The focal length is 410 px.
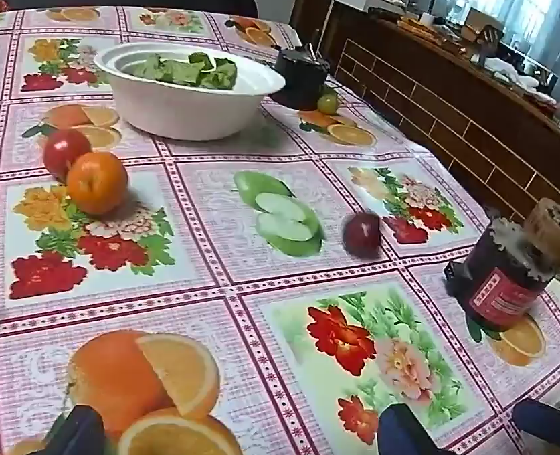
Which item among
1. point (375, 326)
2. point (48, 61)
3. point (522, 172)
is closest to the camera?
point (375, 326)

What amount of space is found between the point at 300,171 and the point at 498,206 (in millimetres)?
747

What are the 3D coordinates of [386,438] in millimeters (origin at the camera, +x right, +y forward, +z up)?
(31, 101, -57)

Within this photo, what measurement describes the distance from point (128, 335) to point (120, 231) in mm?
69

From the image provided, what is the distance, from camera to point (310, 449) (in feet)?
0.489

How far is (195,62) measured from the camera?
30.8 cm

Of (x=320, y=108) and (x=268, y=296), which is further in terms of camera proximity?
(x=320, y=108)

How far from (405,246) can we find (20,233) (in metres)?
0.235

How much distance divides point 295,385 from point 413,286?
4.02 inches

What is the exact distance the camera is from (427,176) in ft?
1.121

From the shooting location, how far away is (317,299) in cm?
21.0

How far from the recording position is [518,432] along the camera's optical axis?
0.556ft

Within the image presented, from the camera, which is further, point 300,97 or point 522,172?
point 522,172

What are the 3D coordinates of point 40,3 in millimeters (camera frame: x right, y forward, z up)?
(-704, 991, 743)

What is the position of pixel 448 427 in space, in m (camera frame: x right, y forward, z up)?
(0.083, 0.167, -0.090)

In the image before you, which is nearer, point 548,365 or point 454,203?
point 548,365

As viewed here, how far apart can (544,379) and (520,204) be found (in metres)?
0.726

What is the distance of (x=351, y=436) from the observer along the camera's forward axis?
0.515ft

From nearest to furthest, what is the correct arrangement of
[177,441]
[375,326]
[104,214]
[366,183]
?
[177,441]
[375,326]
[104,214]
[366,183]

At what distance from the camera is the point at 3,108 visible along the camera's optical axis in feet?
0.963

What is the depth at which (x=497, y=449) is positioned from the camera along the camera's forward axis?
0.527 ft

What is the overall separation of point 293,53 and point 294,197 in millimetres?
195

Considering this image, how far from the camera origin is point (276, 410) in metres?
0.160
